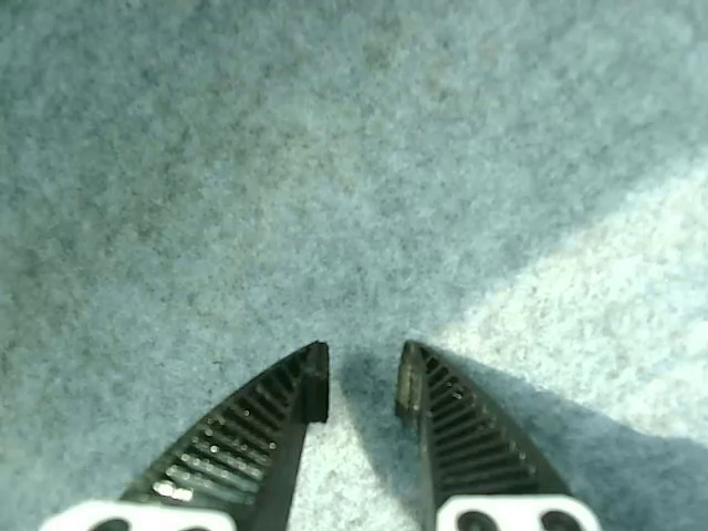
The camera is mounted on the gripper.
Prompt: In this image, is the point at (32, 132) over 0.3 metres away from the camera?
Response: no

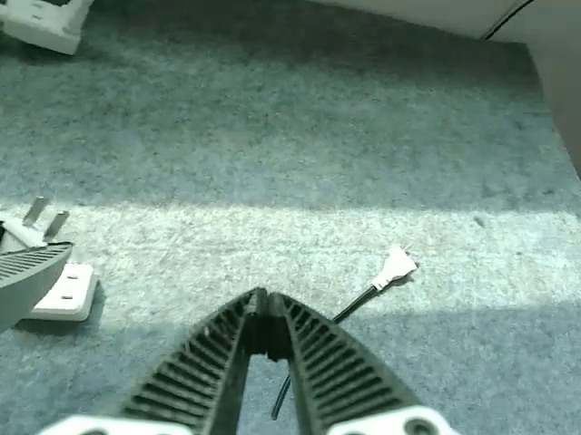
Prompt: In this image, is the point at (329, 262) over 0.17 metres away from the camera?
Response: yes

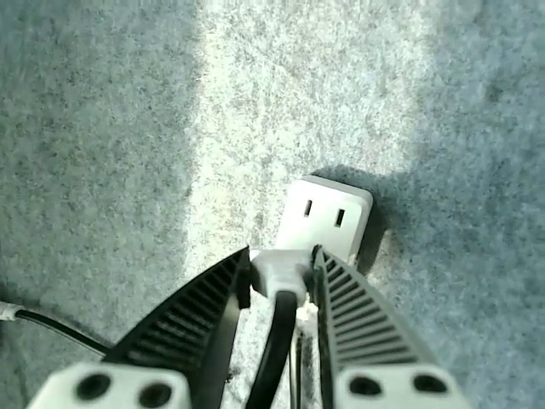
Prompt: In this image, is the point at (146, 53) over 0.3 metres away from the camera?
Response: no

